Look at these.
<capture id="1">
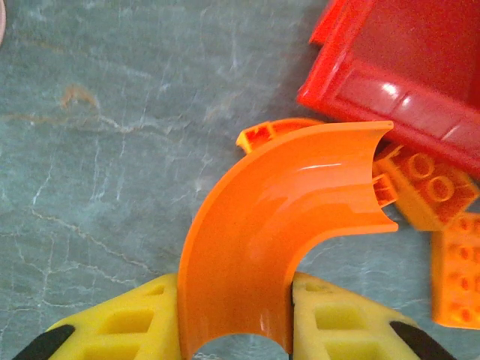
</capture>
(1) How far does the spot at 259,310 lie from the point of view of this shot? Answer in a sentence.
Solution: The range from the camera to the spot at 259,310 is 91mm.
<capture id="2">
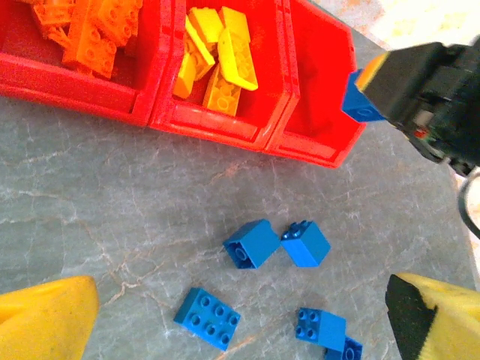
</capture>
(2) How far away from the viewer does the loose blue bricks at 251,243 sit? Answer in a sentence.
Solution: The camera is separated from the loose blue bricks at 251,243 by 272mm.
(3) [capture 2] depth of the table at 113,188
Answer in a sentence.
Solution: The distance from the camera to the table at 113,188 is 248mm.
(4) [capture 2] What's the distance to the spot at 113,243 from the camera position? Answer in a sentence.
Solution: Judging by eye, the spot at 113,243 is 238mm from the camera.
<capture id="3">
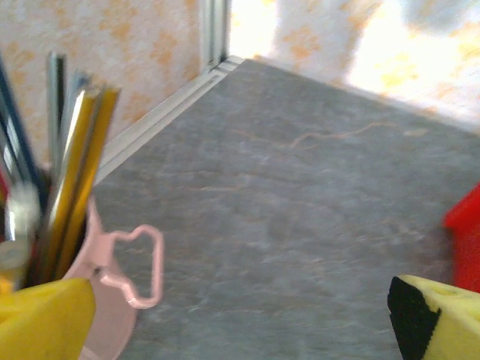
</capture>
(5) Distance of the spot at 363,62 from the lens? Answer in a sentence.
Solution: From where the picture was taken, the spot at 363,62 is about 445mm away.
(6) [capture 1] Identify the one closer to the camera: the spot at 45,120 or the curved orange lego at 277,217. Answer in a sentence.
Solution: Between the spot at 45,120 and the curved orange lego at 277,217, the one more in the foreground is the curved orange lego at 277,217.
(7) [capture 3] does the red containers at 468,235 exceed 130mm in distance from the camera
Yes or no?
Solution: Yes
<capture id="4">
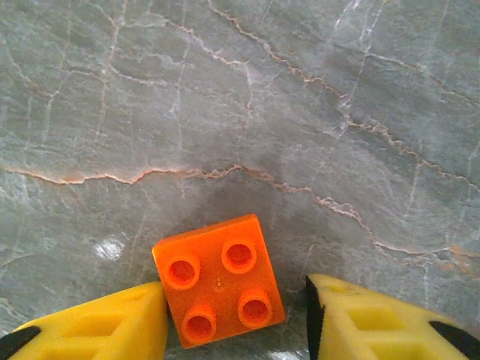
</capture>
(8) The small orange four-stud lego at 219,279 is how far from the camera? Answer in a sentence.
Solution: The distance from the camera to the small orange four-stud lego at 219,279 is 81mm.
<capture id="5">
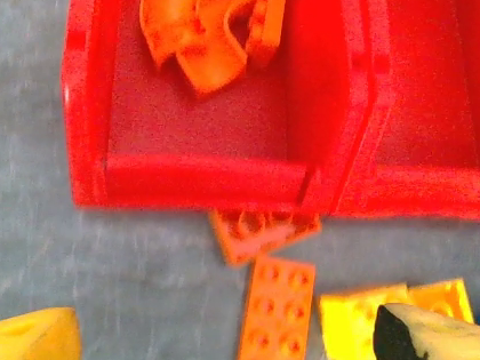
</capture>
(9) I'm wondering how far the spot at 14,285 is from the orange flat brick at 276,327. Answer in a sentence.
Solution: The distance of the orange flat brick at 276,327 from the spot at 14,285 is about 128mm.
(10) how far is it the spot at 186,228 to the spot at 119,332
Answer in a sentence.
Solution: Measured in 3D, the distance from the spot at 186,228 to the spot at 119,332 is 60mm.
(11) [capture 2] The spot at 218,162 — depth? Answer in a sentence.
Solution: Looking through the camera, the spot at 218,162 is about 312mm away.
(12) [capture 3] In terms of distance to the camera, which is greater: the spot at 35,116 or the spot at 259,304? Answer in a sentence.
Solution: Measured from the camera, the farther of the spot at 35,116 and the spot at 259,304 is the spot at 35,116.
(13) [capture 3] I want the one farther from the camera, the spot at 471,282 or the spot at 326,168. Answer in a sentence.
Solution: Measured from the camera, the farther of the spot at 471,282 and the spot at 326,168 is the spot at 326,168.
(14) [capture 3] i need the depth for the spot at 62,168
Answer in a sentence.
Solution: Judging by eye, the spot at 62,168 is 121mm from the camera.
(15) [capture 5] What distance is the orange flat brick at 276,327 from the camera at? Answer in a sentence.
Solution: Seen from the camera, the orange flat brick at 276,327 lies at a depth of 223mm.
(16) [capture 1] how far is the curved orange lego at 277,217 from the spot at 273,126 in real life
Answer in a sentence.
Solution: The distance of the spot at 273,126 from the curved orange lego at 277,217 is about 72mm.
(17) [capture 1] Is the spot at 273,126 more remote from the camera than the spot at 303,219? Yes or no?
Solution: Yes
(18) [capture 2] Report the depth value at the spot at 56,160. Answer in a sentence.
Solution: Looking through the camera, the spot at 56,160 is about 230mm away.
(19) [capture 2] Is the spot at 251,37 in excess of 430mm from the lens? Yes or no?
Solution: No
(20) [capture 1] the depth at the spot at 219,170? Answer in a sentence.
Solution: The distance from the camera to the spot at 219,170 is 160mm.
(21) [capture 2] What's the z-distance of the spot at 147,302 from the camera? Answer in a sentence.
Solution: The estimated depth of the spot at 147,302 from the camera is 241mm.
